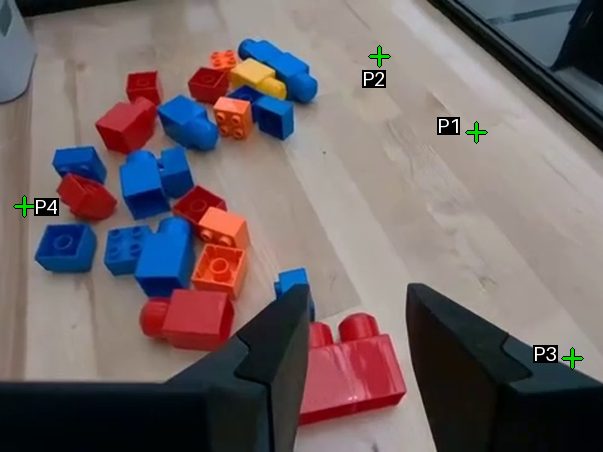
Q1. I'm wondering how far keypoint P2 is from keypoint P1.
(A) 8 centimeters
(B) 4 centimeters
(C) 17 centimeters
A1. (C) 17 centimeters

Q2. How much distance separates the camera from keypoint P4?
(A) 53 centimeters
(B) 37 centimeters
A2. (B) 37 centimeters

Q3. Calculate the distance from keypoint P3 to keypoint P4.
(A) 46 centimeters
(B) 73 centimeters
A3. (A) 46 centimeters

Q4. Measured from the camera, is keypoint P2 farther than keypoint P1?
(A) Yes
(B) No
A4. (A) Yes

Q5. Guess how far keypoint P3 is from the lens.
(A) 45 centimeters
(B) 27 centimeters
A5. (B) 27 centimeters

